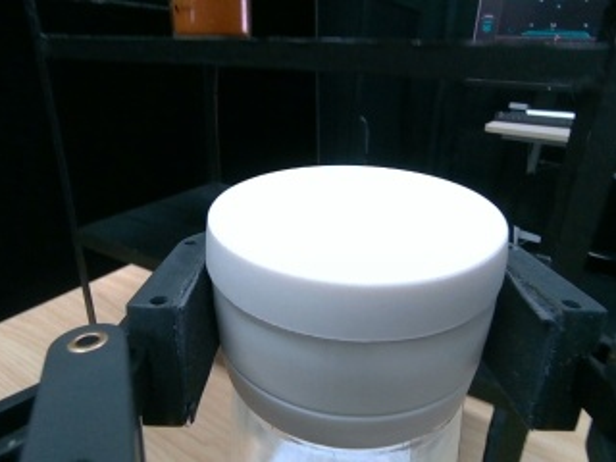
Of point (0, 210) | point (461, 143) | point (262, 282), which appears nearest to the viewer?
point (262, 282)

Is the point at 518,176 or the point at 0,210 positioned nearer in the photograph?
the point at 0,210

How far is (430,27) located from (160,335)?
8.184 ft

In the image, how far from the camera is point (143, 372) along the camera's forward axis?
6.8 centimetres

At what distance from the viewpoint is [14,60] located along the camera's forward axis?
96.2 cm

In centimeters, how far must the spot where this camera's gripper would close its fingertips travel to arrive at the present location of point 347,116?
168.3

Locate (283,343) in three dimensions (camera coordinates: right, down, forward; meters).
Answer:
(-0.004, 0.018, 0.067)

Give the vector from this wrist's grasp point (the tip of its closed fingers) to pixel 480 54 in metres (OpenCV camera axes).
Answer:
(0.069, -0.086, 0.074)

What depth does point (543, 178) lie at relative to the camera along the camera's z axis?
187.4 cm

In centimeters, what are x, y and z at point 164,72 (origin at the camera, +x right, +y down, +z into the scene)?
(-45.0, -49.9, 130.7)

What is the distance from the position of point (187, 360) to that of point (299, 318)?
24 mm

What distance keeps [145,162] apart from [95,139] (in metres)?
0.187

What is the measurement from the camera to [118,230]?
0.362 m

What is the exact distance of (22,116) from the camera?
1001 mm

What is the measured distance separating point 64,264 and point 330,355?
131.6 centimetres

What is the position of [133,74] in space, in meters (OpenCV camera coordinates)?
(-0.507, -0.457, 1.213)

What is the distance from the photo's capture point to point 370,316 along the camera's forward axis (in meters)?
0.061

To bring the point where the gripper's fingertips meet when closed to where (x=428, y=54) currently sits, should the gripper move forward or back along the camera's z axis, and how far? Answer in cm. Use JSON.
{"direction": "forward", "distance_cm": 8.5}

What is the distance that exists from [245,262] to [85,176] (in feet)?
4.110

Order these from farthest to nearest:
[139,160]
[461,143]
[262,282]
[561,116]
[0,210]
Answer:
[461,143] > [561,116] > [139,160] > [0,210] > [262,282]

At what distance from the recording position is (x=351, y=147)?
5.731 feet

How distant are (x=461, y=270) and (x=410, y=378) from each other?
0.065 ft

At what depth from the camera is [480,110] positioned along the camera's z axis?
2122 millimetres

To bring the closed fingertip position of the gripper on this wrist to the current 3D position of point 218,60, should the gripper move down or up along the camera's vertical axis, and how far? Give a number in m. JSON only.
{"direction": "up", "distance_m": 0.106}

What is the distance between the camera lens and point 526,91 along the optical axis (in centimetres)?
196.0

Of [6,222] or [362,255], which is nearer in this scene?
[362,255]

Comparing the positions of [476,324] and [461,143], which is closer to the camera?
[476,324]
